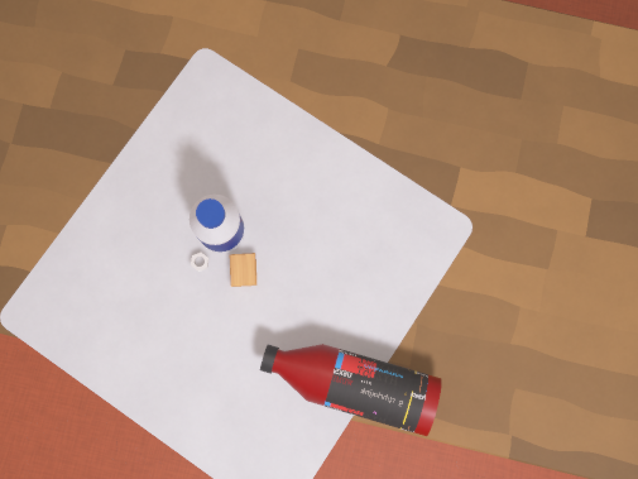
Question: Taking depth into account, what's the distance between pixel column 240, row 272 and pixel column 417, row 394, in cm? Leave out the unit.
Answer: 24

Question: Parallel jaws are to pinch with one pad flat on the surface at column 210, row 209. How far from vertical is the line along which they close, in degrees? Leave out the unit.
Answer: 0

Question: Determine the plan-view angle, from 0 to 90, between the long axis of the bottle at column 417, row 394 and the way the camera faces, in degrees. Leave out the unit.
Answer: 73

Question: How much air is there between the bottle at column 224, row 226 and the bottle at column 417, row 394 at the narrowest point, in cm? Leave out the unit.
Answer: 12

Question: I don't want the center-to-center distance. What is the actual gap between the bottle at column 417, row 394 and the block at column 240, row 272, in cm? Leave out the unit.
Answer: 7

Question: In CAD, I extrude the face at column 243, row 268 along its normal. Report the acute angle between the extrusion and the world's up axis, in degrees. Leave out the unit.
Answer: 0

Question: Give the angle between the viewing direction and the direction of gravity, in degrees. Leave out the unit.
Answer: 9

